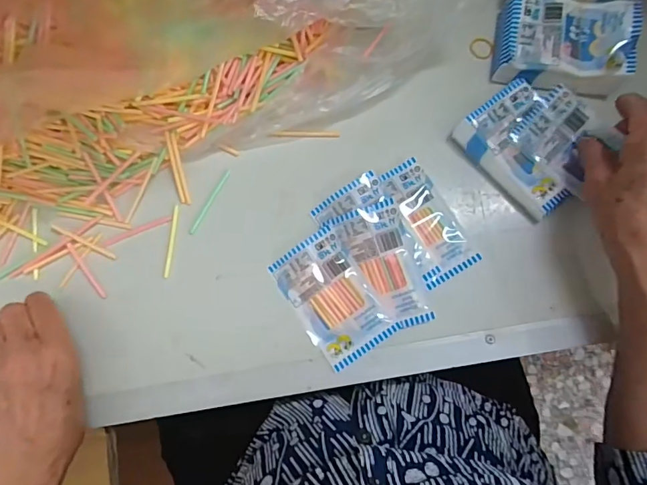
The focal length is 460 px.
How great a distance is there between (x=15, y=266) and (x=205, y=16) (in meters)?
0.270

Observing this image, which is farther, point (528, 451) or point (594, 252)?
point (528, 451)

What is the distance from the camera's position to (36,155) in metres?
0.393

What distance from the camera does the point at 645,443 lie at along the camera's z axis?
0.327m

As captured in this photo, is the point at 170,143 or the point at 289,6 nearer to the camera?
the point at 289,6

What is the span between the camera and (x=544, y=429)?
983mm

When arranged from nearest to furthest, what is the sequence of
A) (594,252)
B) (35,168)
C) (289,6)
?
(289,6) < (594,252) < (35,168)

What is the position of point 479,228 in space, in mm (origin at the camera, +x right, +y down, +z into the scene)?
(134, -12, 396)

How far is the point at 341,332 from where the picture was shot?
379mm

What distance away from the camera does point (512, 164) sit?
15.56 inches

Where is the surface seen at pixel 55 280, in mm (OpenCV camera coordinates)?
(-226, 32, 391)

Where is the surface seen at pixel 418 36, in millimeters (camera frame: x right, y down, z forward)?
(77, -168, 376)

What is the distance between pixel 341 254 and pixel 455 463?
0.581 ft

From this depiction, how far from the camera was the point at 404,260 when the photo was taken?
0.377 metres

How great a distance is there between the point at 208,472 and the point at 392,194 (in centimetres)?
39.4

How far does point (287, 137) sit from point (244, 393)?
22.1cm

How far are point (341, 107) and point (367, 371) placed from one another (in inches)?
8.66

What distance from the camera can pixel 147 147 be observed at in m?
0.403

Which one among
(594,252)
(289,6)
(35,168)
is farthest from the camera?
(35,168)

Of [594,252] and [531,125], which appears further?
[531,125]

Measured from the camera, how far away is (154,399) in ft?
1.235

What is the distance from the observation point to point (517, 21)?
39.7 cm

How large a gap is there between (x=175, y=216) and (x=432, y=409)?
0.956 ft
